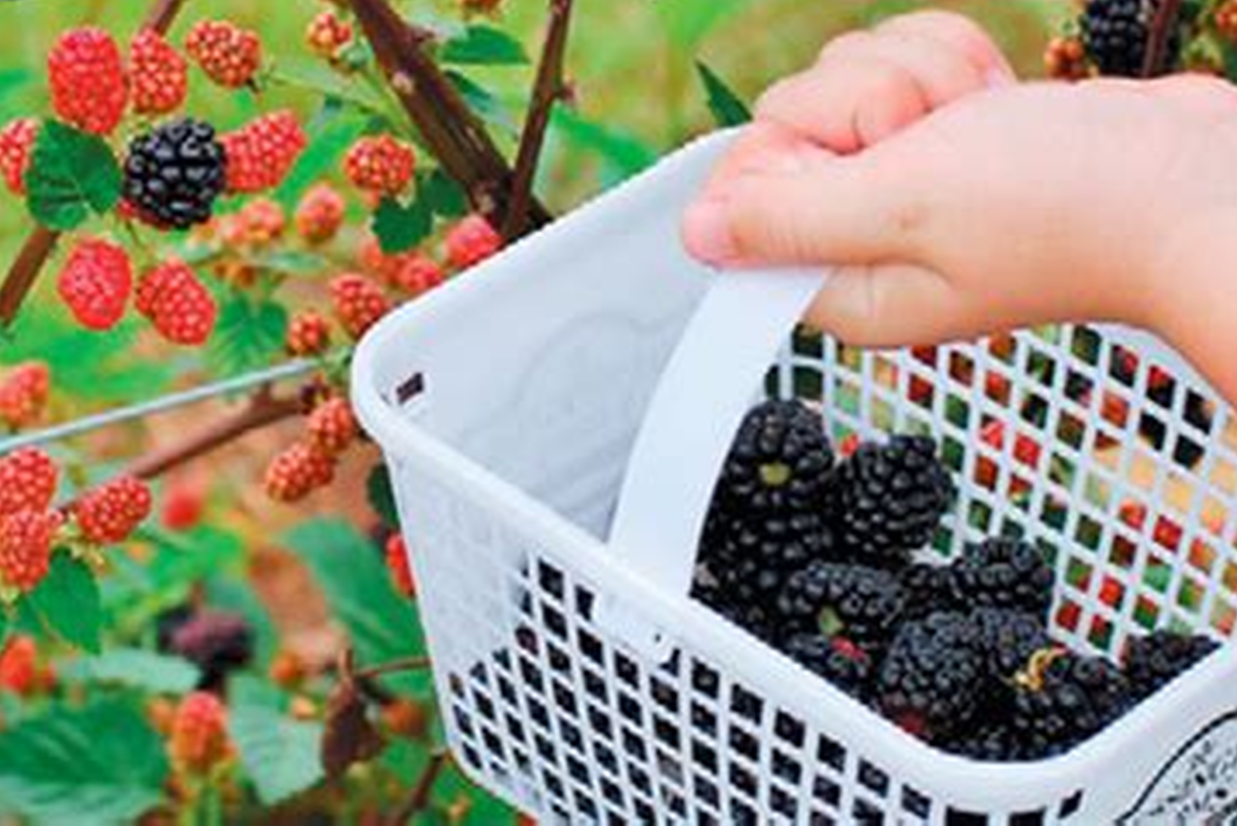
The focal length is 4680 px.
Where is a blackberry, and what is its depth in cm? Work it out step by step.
Position in the image: (889, 499)
Endpoints: (855, 558), (927, 437)
Size in the image = √((927 - 855)² + (558 - 437)²) = 141 px
Physical size ≈ 2.6 cm
Distance from the camera = focal length × physical size / size in the image = 4680 × 2.6 / 141 = 86.3 cm
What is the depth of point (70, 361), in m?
0.976
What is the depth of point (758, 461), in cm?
85.5
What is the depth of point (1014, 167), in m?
0.754
